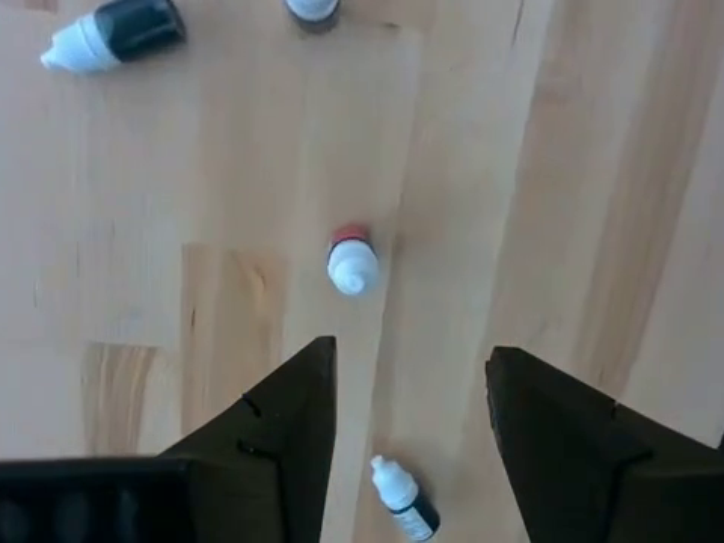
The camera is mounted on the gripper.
**Question:** Camera-to-spot at (210, 353) range in centimeters? Digits only.
**Answer:** 21.8

**Question:** camera to the spot at (73, 432) distance pls
Measure in centimeters. Digits only.
**Answer:** 22.6

**Question:** Compare the depth of the spot at (119, 349) and the spot at (309, 80); which is closer to the camera?
**Answer:** spot at (309, 80)

**Question:** Are the camera and the spot at (436, 269) less than 12 cm apart?
**Answer:** no

**Question:** depth of the spot at (76, 94)
Measure in centimeters. Digits only.
**Answer:** 18.3

